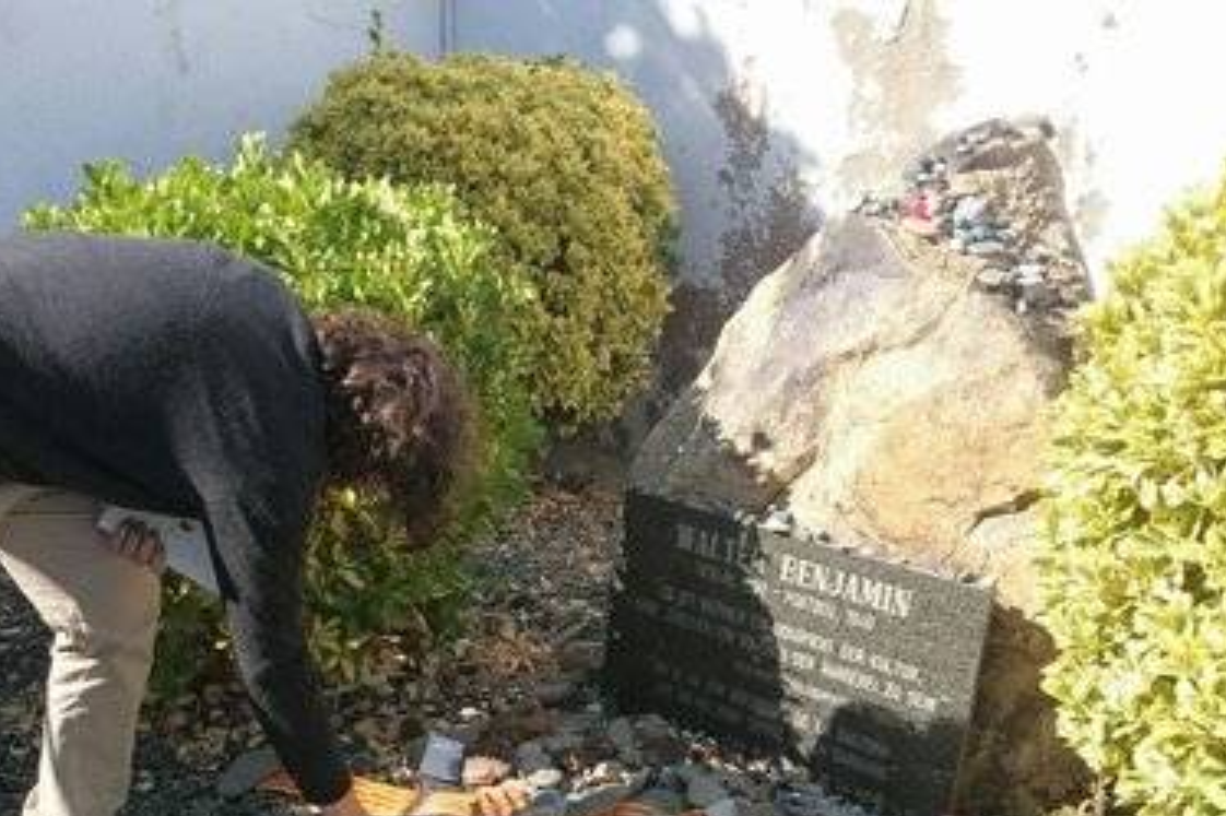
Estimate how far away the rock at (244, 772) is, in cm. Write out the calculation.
Endpoints: (215, 788), (276, 757)
True size ≈ 17.8 cm
Apparent size = √((276 - 215)² + (788 - 757)²) = 68 px
Focal length ≈ 1680 px
Depth = focal length · true size / apparent size = 1680 · 17.8 / 68 = 439.8 cm
